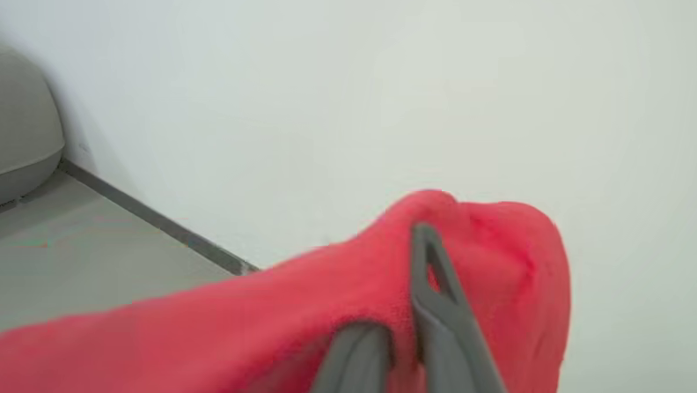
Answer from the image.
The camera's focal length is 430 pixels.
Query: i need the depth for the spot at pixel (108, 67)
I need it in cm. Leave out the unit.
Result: 86.0
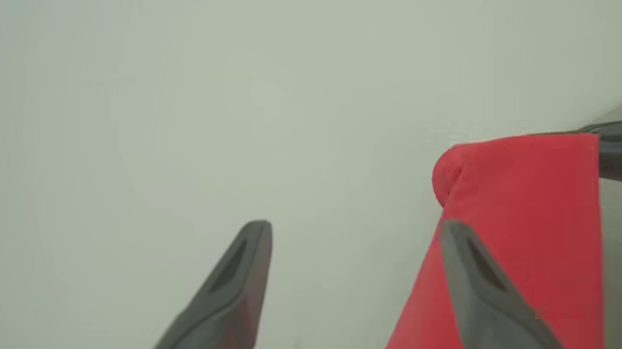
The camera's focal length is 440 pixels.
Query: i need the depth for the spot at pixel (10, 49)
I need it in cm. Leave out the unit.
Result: 39.0
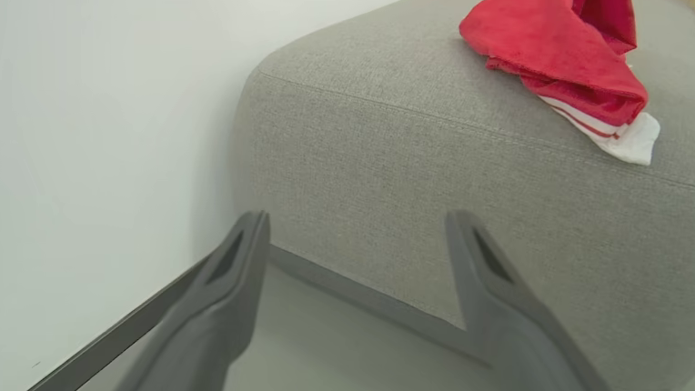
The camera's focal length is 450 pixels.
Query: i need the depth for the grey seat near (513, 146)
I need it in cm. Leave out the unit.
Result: 38.2
